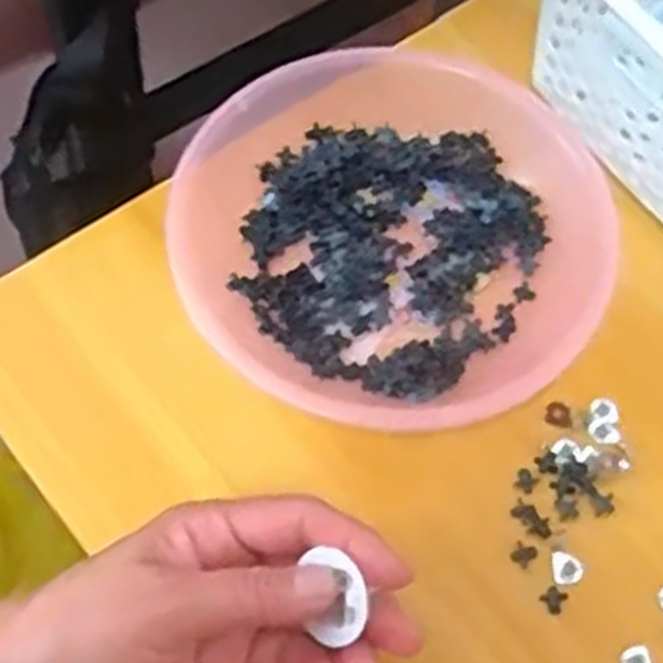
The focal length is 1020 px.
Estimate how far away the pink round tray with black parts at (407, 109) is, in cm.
46.0
